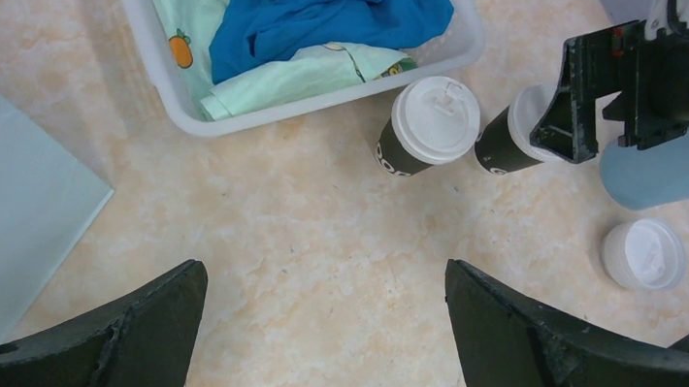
Is it the loose lid at [645, 254] or the basket at [324, 101] that's farther from the camera?
Answer:
loose lid
How wide is the loose lid at [645, 254] where the fingers would close on it? I need it in cm. Number only.
Answer:
10.3
Q: distance between the loose lid at [645, 254] and the basket at [324, 101]? I need it in cm. Number only.
Answer:
45.9
